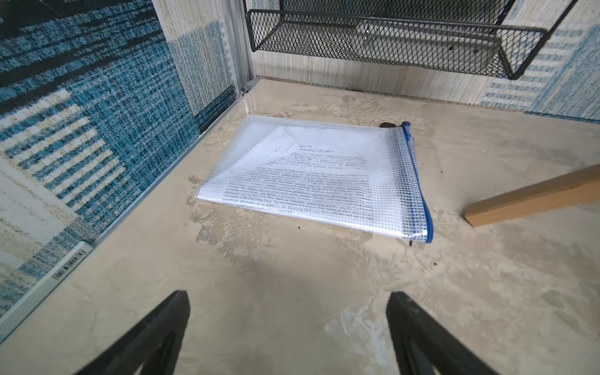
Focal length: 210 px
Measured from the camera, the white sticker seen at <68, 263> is 20 centimeters away.
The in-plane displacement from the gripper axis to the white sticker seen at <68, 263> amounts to 21 centimeters to the left and 7 centimeters down.
